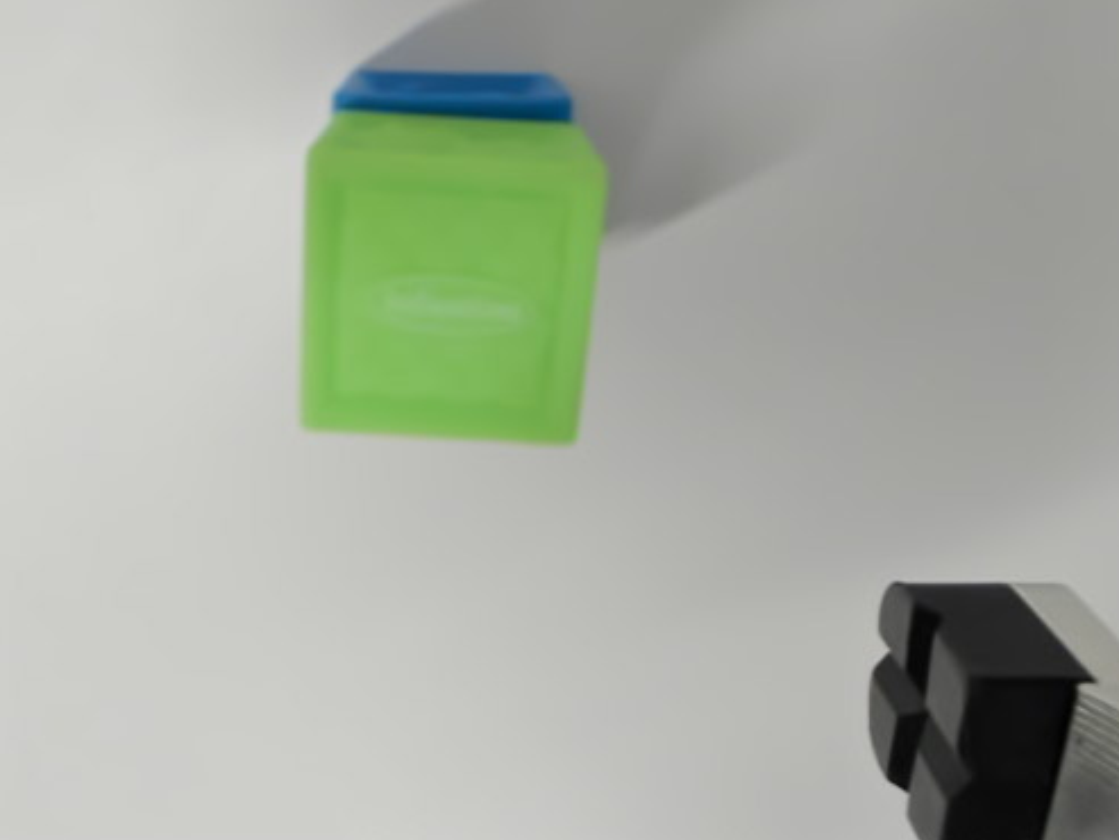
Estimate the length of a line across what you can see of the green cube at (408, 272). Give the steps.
True size ≈ 5.2 cm
Opposite edges: (307, 267), (593, 283)
Apparent size = √((593 − 307)² + (283 − 267)²) = 286 px
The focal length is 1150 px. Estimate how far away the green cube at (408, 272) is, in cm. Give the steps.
Distance from the camera = focal length × true size ÷ apparent size = 1150 × 5.2 ÷ 286 = 20.9 cm
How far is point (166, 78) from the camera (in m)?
0.30
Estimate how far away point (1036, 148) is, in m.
0.31
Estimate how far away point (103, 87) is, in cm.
30.4
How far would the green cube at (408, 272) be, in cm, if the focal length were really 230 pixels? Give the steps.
Distance from the camera = focal length × true size ÷ apparent size = 230 × 5.2 ÷ 286 = 4.2 cm
